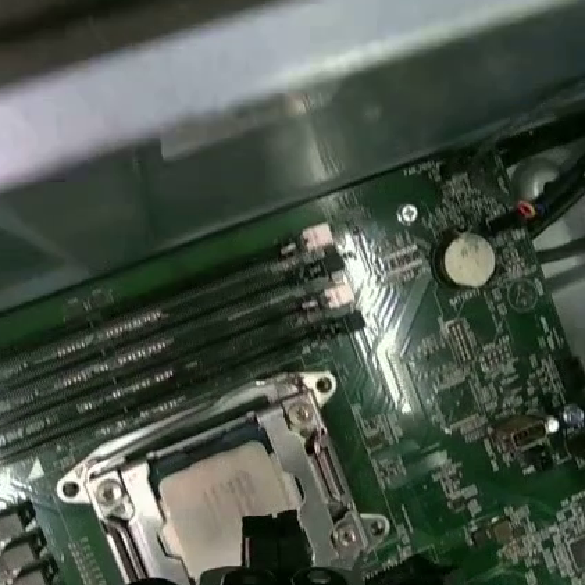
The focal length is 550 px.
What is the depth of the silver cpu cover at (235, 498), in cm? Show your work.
Physical span: about 8.2 cm
Edge pixels: (111, 544), (337, 461)
Span in pixels = sqrt((337 - 111)^2 + (544 - 461)^2) = 241 px
Depth = focal length * physical span / span in pixels = 550 * 8.2 / 241 = 18.7 cm
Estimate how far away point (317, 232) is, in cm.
17.9
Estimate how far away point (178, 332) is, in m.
0.190
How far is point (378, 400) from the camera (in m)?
0.201
